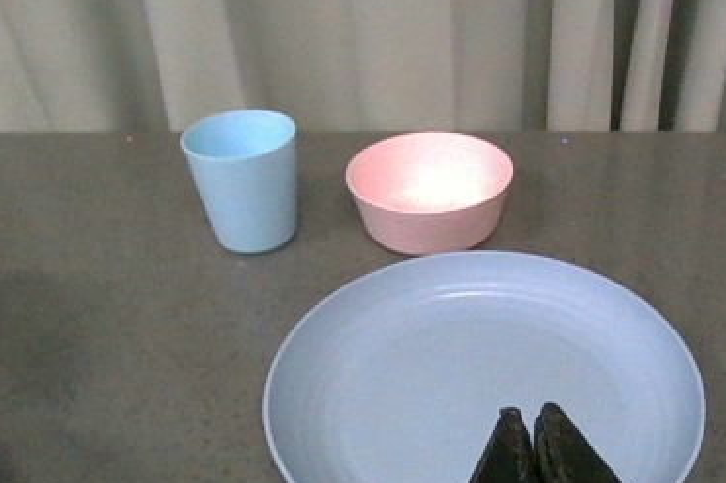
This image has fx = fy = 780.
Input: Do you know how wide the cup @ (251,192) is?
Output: 6.7 centimeters
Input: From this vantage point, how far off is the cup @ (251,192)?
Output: 52.2 centimeters
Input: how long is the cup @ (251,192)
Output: 10.5 centimeters
